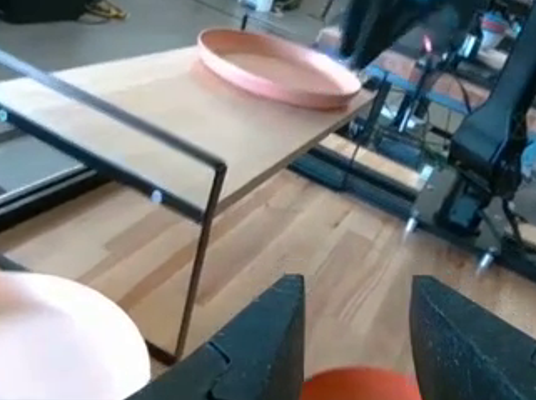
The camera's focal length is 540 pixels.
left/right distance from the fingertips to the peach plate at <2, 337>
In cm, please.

Approximately 23.6 cm left.

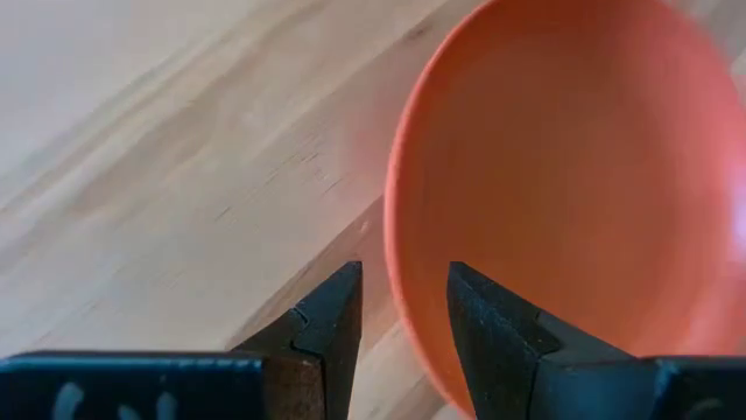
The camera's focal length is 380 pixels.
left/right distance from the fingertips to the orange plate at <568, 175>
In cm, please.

Approximately 8.3 cm right.

